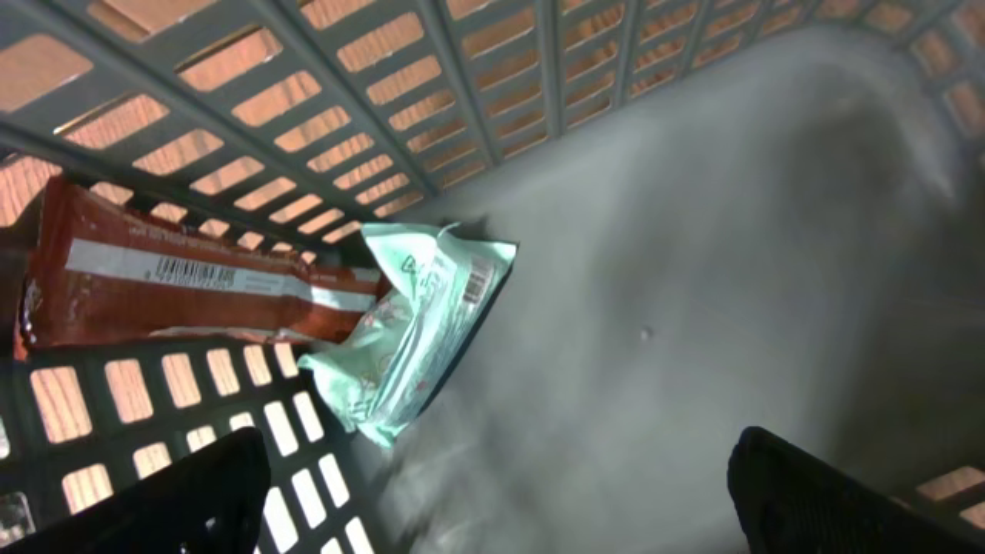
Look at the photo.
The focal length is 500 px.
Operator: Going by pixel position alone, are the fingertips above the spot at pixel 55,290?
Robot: No.
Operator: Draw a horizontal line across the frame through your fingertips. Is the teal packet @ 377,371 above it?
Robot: Yes.
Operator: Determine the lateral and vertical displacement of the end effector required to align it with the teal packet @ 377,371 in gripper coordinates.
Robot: The gripper should go 2.2 in left and 2.9 in down.
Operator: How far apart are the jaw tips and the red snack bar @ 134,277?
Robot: The red snack bar @ 134,277 is 5.3 in away.
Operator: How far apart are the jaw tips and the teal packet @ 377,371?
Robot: The teal packet @ 377,371 is 6.1 in away.
